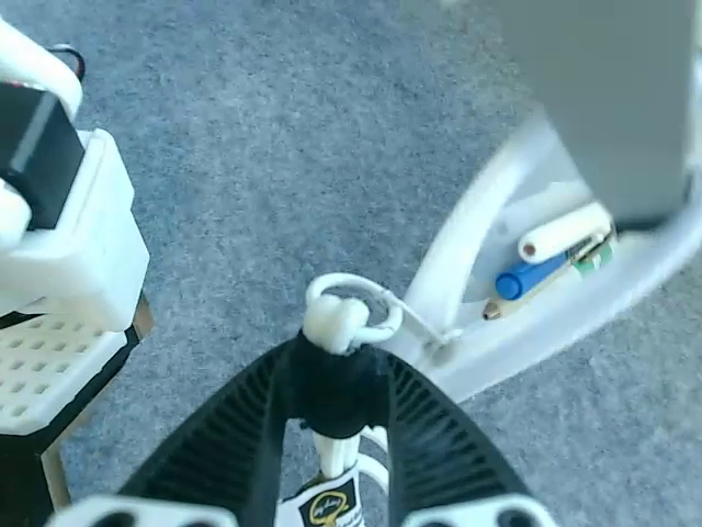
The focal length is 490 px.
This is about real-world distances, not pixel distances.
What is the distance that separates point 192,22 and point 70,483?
0.985 feet

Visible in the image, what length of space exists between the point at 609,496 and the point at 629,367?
0.235ft

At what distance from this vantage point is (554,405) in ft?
0.840

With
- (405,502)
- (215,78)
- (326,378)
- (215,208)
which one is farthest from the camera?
(215,78)

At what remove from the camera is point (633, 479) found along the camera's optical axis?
0.244 m

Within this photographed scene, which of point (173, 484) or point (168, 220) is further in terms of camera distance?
point (168, 220)

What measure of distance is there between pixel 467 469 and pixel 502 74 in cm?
35.8

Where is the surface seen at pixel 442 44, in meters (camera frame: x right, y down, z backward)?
(0.061, -0.171, -0.386)

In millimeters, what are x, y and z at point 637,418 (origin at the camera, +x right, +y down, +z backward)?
(144, 81, -260)

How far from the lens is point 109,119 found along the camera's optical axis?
0.299 metres

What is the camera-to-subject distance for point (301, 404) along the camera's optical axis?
11.5cm

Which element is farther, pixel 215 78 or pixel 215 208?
pixel 215 78

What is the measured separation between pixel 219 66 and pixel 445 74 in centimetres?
16.2

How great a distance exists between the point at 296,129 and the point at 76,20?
0.564ft

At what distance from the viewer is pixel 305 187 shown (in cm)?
29.8

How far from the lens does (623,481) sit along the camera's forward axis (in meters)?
0.243

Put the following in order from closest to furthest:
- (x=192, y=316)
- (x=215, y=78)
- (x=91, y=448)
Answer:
(x=91, y=448) → (x=192, y=316) → (x=215, y=78)

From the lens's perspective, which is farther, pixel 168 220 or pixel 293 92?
pixel 293 92

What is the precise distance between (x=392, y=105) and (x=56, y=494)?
0.947 ft

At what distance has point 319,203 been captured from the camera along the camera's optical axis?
0.293 m

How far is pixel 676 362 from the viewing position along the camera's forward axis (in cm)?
28.1

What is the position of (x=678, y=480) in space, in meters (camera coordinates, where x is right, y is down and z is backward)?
(0.158, 0.108, -0.247)

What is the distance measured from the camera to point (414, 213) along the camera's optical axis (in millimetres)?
301
